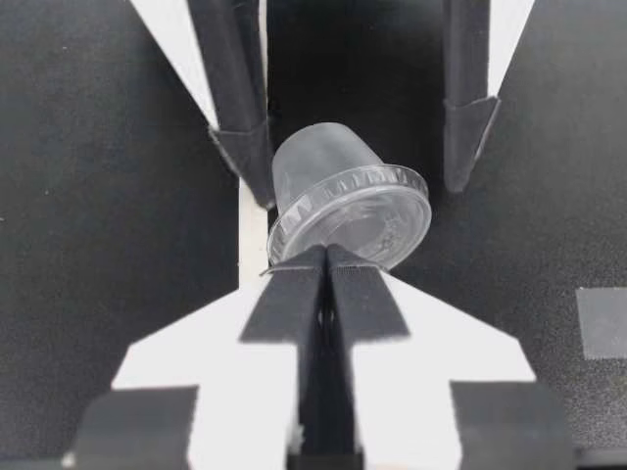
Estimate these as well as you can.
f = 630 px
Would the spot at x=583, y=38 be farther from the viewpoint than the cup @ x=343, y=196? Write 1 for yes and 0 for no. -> 1
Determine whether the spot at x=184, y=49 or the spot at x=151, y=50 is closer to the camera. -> The spot at x=184, y=49
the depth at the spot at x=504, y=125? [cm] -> 20.1 cm
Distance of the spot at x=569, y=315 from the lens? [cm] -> 18.7 cm
